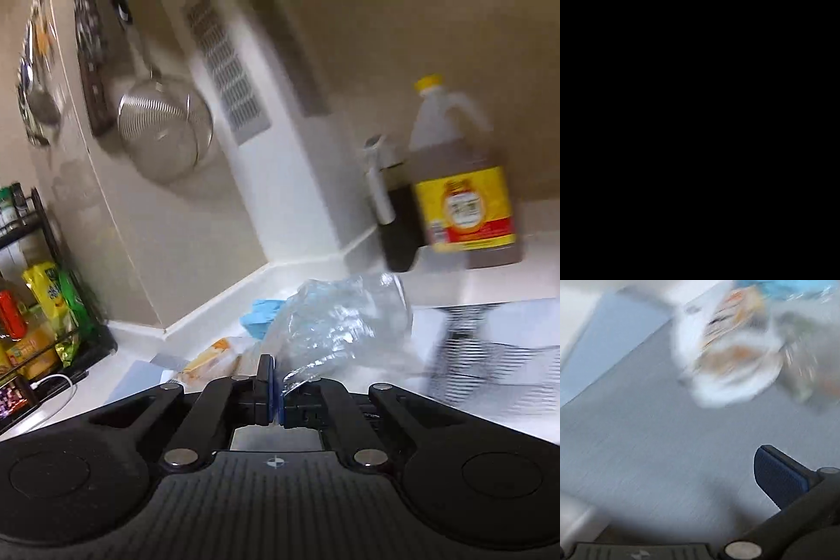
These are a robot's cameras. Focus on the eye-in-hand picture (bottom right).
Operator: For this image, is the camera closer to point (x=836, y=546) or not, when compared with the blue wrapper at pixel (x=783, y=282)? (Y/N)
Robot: Y
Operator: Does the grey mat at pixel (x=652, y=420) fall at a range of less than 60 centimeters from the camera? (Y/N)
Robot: Y
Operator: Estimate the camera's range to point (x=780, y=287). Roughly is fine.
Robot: That's 0.41 meters.
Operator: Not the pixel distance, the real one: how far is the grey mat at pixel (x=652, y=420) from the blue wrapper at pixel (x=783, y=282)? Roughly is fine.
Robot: My estimate is 0.26 meters.
